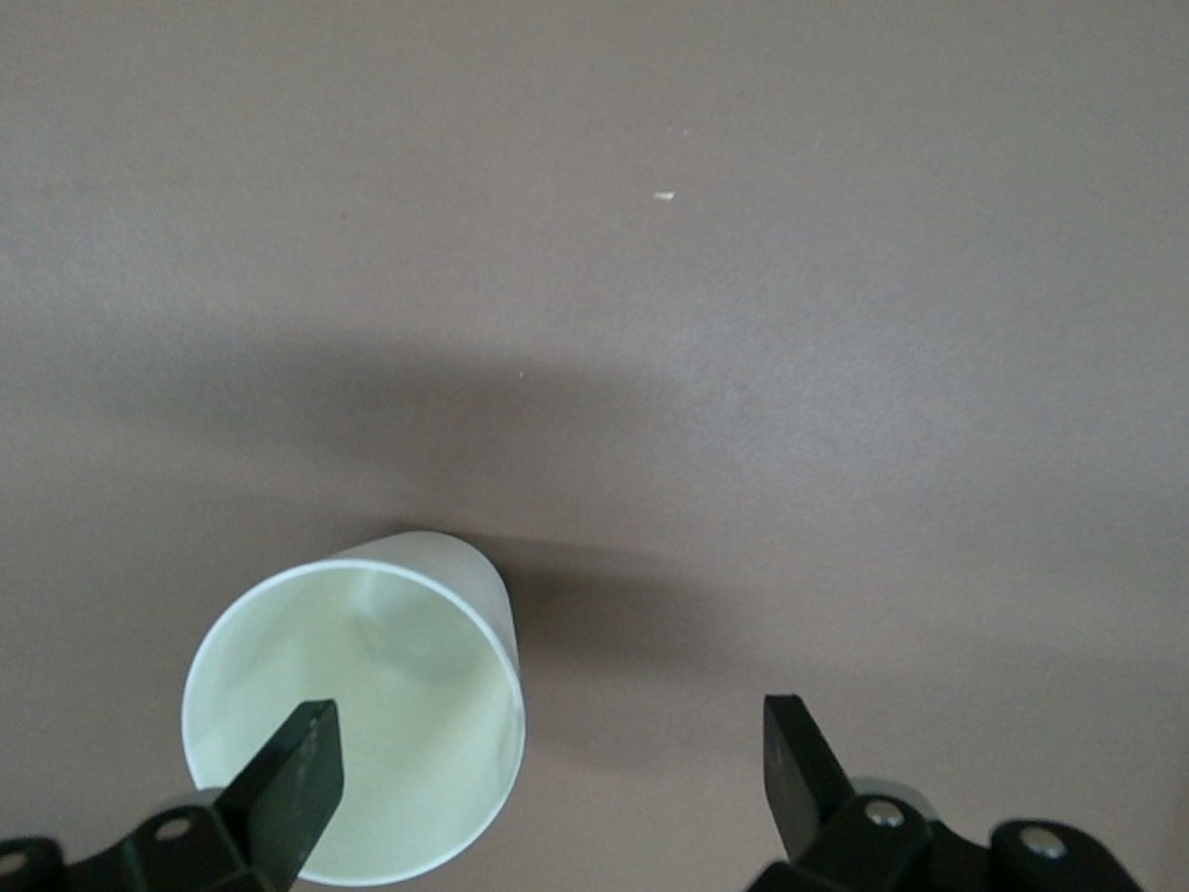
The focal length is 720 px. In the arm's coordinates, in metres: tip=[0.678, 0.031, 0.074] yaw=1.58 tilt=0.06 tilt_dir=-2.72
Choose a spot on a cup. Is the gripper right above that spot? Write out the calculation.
Cup: at (394, 630)
Where the gripper would land: (570, 613)
Error right in the image ≈ -0.059 m
Error up in the image ≈ -0.005 m
Image right, in the arm's axes = (cos(yaw), sin(yaw)) = (cos(1.58), sin(1.58)) = (-0.009, 1.000)
Image up, in the arm's axes = (-sin(yaw), cos(yaw)) = (-1.000, -0.009)
Move = error right × image right + error up × image up = -0.059 × (-0.009, 1.000) + (-0.005) × (-1.000, -0.009) = (0.006, -0.059) m
Target = tip + move = (0.678, 0.031) + (0.006, -0.059) = (0.684, -0.028) m
Length of the move = √(0.006² + (-0.059)²) = 0.059 m
Lined up (within 0.02 m)? 0.059 ≥ 0.02, so no
